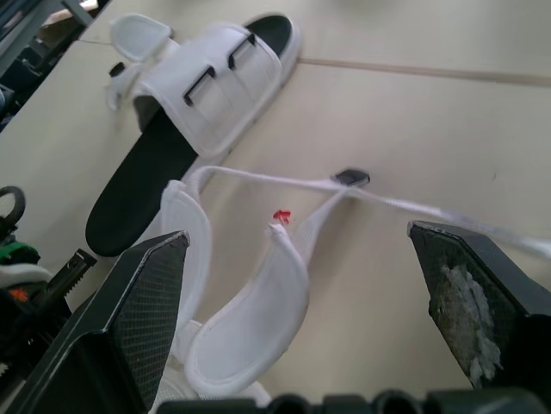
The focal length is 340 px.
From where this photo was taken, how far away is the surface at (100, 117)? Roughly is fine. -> It's 40 cm away.
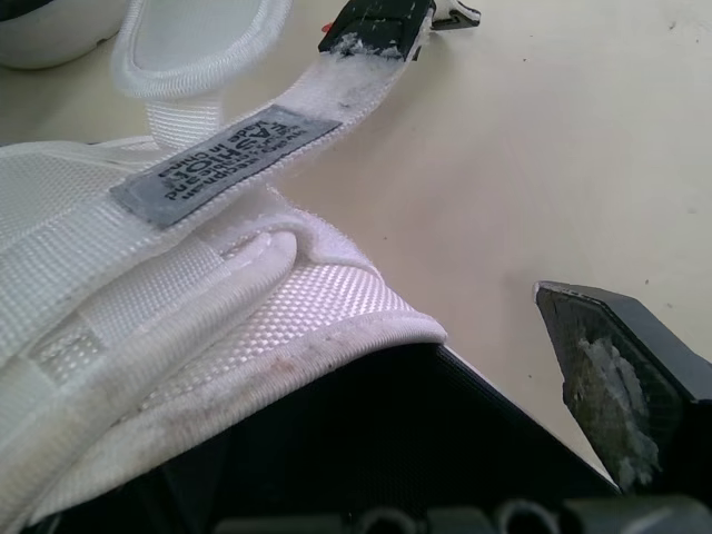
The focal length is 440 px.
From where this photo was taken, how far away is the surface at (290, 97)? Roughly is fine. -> It's 9 cm away.
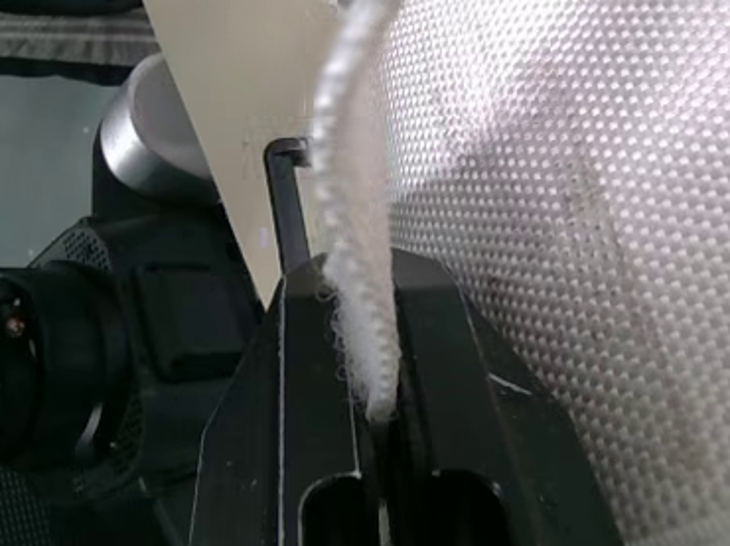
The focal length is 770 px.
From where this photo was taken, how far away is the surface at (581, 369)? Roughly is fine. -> It's 8 cm away.
